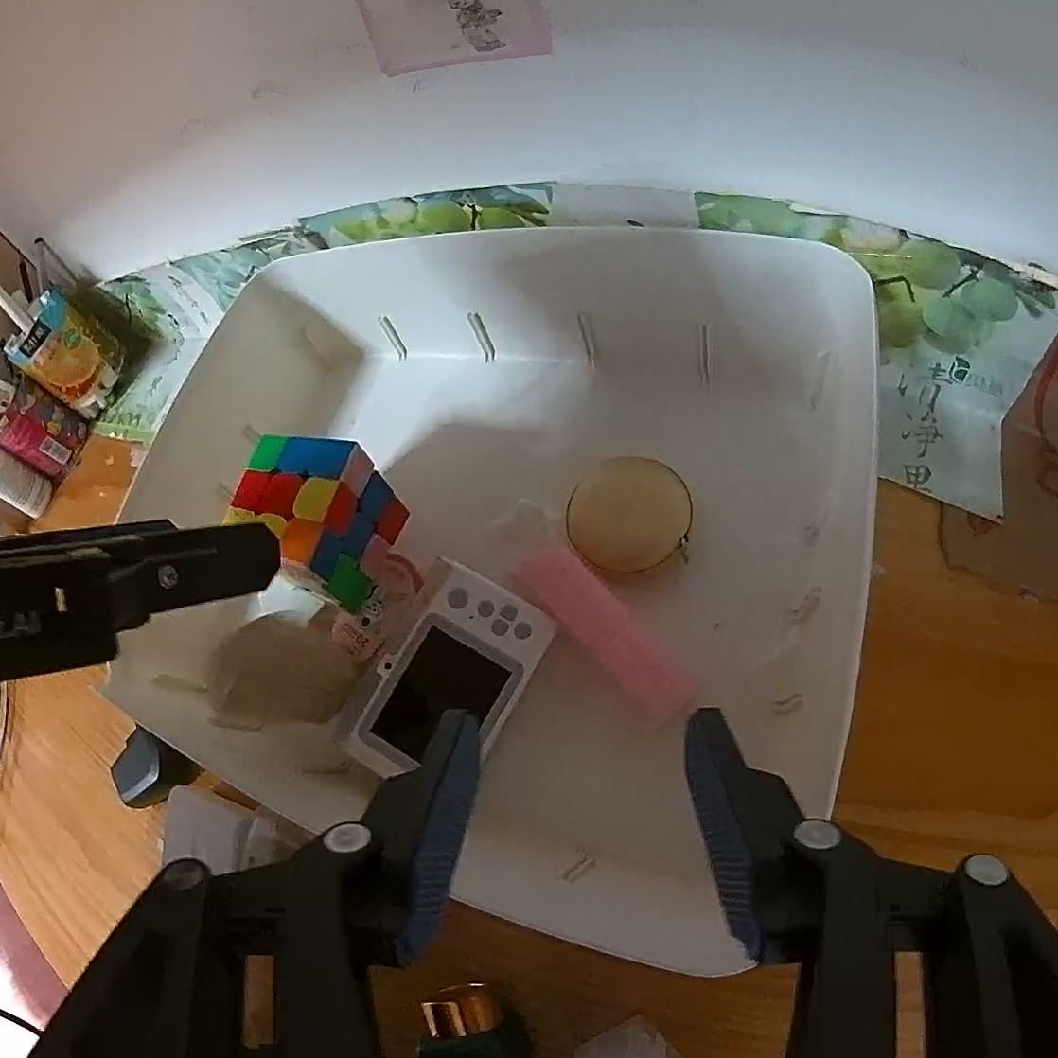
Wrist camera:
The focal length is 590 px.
False or true: from the camera, it is false that the pink bar is right of the colour cube at (319, 511)?
Answer:
false
Want the colour cube at (319, 511) farther from the image centre? Push it from which side, left or right?
Answer:
right
To wedge a folded napkin into the gap between the round tan disc and the gold cap at (448, 1017), which side of the gold cap at (448, 1017) should it go against, from the camera's view: left or right?
Answer:
right
